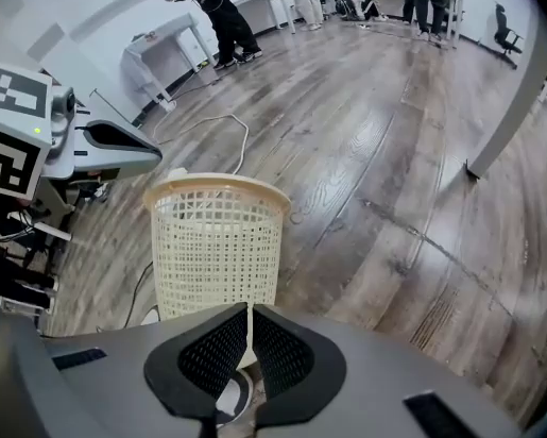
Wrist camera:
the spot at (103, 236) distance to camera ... 65.9 cm
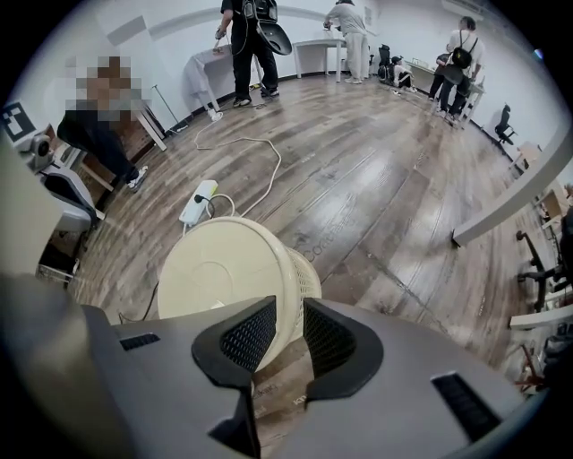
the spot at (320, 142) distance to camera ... 62.0 cm
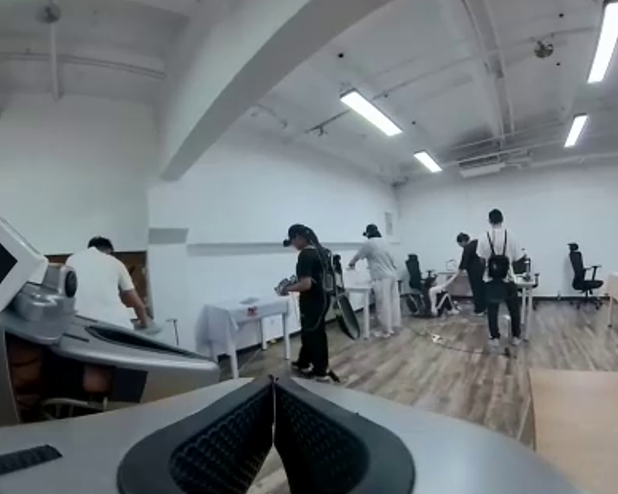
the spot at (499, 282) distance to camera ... 256.4 cm
